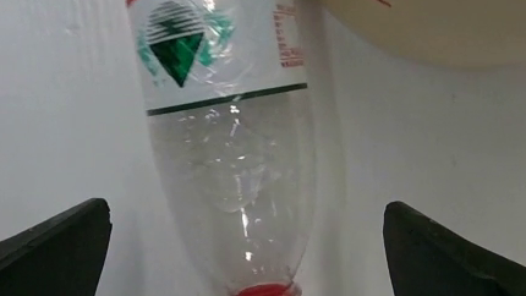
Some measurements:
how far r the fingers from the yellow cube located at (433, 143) I can't tell, because I don't see any yellow cube.
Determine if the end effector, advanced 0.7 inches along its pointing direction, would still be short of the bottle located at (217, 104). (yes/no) yes
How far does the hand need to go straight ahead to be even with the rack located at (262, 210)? This image doesn't seem to have a rack in it.
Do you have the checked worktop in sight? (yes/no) no
